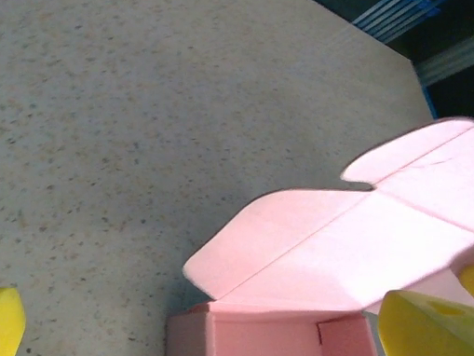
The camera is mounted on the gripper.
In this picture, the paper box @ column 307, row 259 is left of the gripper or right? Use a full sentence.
In this image, the paper box sits on the gripper's right.
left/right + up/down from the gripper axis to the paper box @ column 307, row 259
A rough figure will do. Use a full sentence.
In the gripper frame, pointing the fingers straight at the paper box @ column 307, row 259 calls for a shift of 6 centimeters to the right and 5 centimeters down.
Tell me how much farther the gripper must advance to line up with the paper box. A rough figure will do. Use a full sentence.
Only counting the approach direction, the paper box is forward of the fingertip plane by 9 centimeters.
